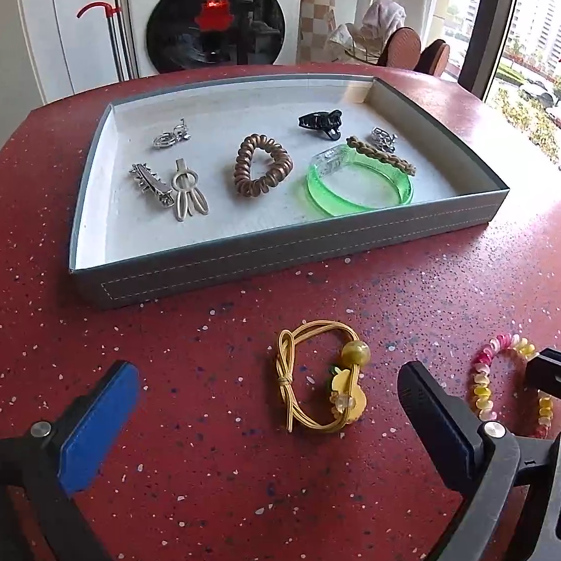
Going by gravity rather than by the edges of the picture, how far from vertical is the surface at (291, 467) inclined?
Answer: Around 90 deg.
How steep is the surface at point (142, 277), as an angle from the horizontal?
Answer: Around 89 deg.
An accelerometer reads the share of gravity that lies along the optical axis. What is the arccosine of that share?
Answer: Around 34 deg.
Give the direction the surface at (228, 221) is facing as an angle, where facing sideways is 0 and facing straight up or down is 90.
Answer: Around 88 deg.
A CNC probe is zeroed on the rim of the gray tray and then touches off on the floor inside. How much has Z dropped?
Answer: Around 3.2 cm.
